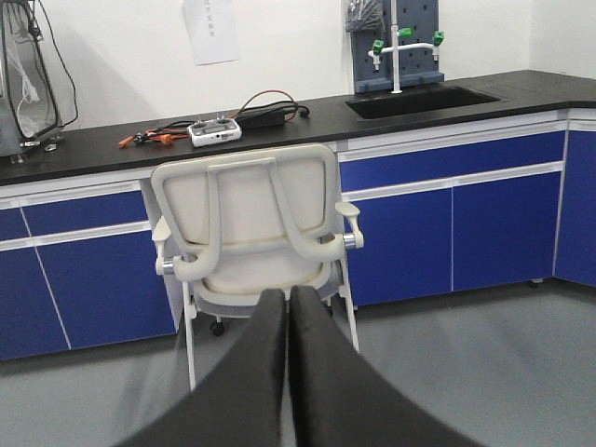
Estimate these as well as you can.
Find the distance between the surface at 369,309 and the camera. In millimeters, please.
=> Around 1852 millimeters
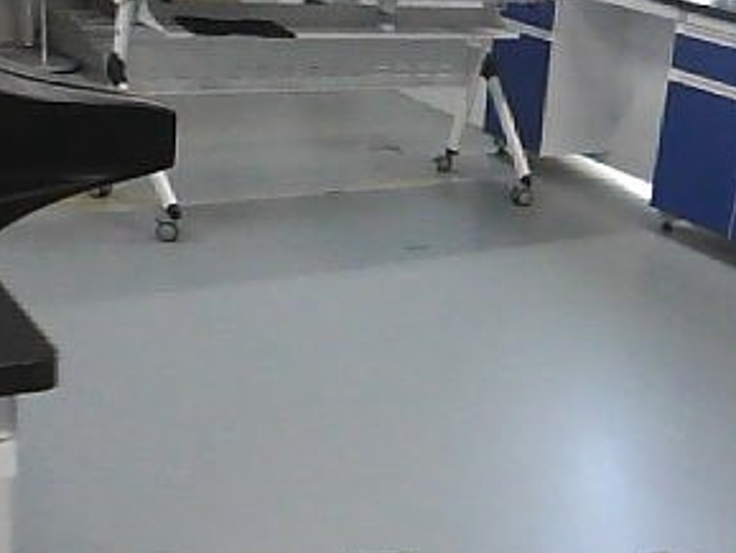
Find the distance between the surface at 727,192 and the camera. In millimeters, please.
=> Around 3896 millimeters
